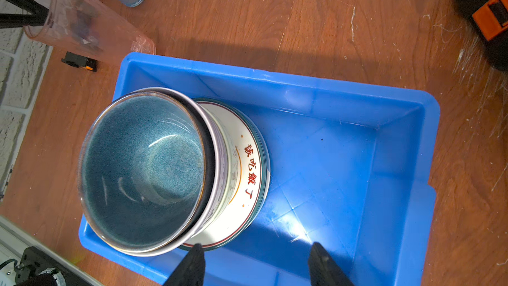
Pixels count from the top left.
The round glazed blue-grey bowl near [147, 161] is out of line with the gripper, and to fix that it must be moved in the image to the right.
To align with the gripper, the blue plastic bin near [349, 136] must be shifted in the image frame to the left.
